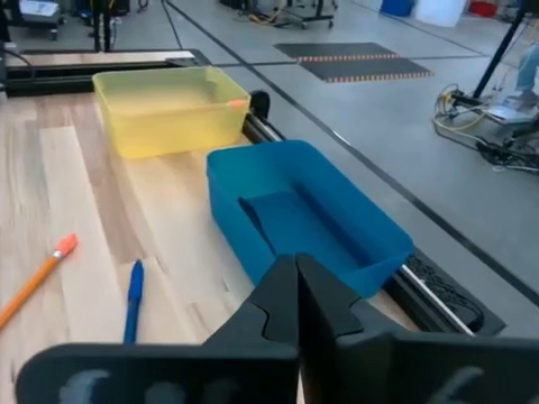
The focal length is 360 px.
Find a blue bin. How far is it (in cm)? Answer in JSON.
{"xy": [291, 208], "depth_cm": 42.1}
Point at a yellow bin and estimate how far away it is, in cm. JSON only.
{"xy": [171, 121], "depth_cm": 44.7}
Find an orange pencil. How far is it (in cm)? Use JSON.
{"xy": [66, 245], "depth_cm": 32.8}
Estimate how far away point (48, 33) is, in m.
3.21
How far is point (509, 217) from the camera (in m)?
1.91
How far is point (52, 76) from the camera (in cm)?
58.8
